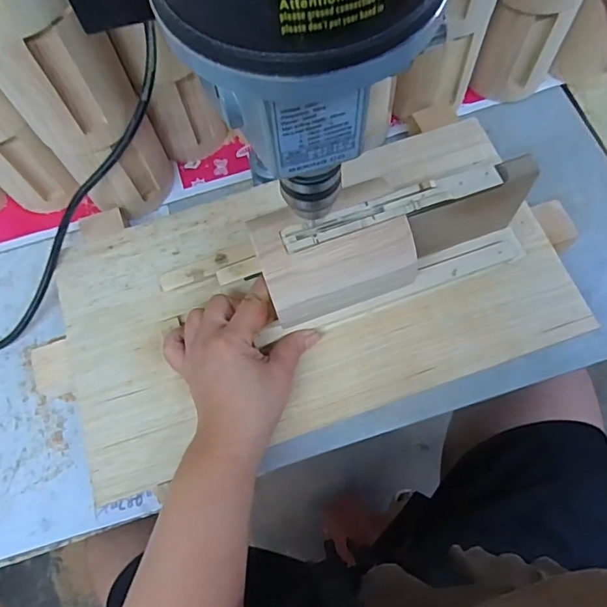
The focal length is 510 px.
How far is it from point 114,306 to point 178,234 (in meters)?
0.079

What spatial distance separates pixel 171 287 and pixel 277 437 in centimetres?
14.7

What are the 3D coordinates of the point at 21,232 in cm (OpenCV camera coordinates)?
(-26.6, -6.7, 48.1)

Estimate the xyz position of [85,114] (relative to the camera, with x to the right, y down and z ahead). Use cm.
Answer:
(-15.2, -13.2, 35.4)

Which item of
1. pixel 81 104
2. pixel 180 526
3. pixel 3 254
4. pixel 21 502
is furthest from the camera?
pixel 3 254

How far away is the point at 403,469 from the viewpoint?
99.5 cm

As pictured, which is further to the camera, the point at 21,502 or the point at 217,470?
the point at 21,502

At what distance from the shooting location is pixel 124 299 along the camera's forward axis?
0.411 meters

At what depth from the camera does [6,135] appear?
0.390m

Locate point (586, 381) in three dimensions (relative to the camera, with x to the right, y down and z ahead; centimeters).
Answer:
(30.0, 8.2, 53.9)

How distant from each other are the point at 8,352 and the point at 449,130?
42.9 cm

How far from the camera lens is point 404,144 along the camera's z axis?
463 millimetres

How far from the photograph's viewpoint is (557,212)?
0.411 metres

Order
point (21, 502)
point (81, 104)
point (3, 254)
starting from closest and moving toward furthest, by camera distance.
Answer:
point (81, 104) < point (21, 502) < point (3, 254)

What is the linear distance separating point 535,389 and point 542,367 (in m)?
0.159

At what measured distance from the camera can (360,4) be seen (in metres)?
0.131

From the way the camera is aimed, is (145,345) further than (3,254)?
No

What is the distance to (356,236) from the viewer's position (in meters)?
0.321

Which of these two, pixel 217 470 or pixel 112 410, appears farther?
pixel 112 410

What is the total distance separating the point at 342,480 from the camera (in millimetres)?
1023

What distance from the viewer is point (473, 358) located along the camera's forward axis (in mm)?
377

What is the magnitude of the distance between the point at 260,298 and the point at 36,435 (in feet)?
0.723

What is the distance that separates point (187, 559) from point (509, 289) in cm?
29.0
